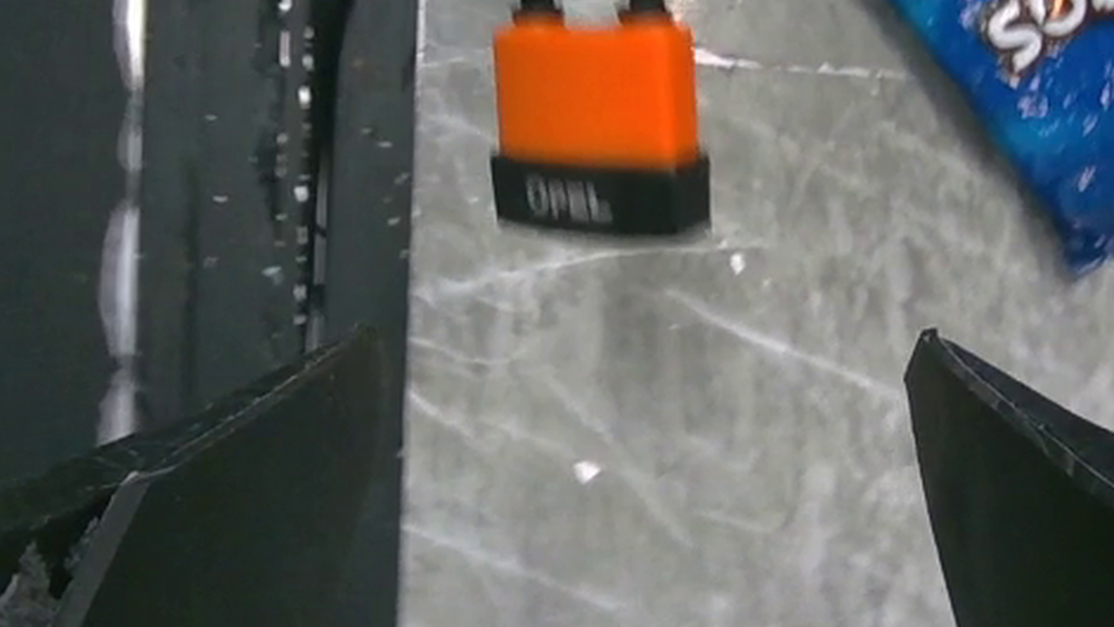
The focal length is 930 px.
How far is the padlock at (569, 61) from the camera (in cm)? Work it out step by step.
True size ≈ 4.0 cm
Edges: (495, 61), (694, 61)
Apparent size = 694 - 495 = 199 px
Depth = focal length * true size / apparent size = 930 * 4.0 / 199 = 18.7 cm
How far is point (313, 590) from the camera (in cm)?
12.0
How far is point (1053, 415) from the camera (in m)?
0.108
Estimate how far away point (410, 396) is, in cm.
37.0
